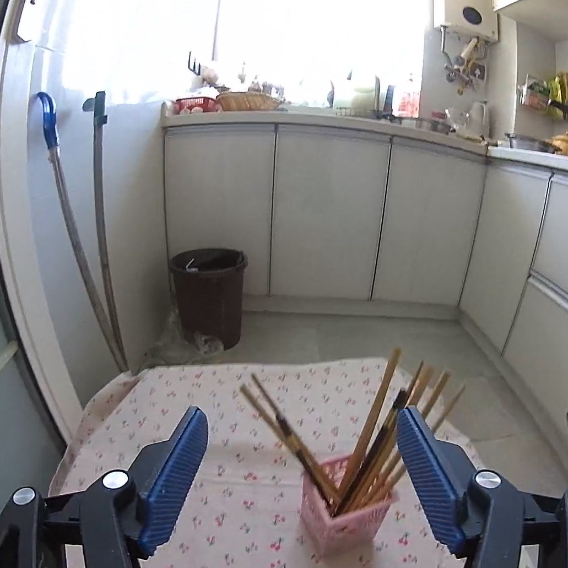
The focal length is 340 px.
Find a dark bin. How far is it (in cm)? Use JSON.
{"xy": [207, 277], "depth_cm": 95.1}
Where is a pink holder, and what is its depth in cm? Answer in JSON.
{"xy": [339, 533], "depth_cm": 29.2}
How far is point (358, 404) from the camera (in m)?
0.543
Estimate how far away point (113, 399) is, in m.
0.540
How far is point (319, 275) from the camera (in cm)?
127.6
